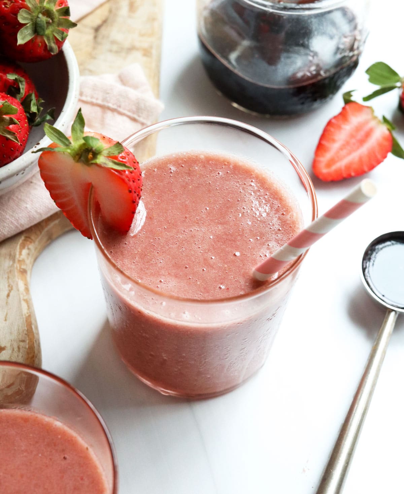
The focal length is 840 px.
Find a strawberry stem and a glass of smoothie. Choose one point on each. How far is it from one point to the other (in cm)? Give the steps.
Strawberry stem: pixel (84, 145), depth ~ 30.7 cm
Glass of smoothie: pixel (202, 255), depth ~ 33.1 cm
Difference across the image ~ 5.9 cm
Depth difference = 33.1 - 30.7 = 2.4 cm
Total distance = sqrt(difference across the image**2 + depth difference**2) = sqrt(5.9**2 + 2.4**2) = 6.4 cm
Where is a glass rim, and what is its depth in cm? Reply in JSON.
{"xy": [239, 127], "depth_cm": 35.2}
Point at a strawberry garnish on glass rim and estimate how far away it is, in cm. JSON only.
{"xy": [88, 172], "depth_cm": 30.9}
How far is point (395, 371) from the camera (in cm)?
39.1
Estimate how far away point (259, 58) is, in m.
0.427
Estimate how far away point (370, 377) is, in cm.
38.0
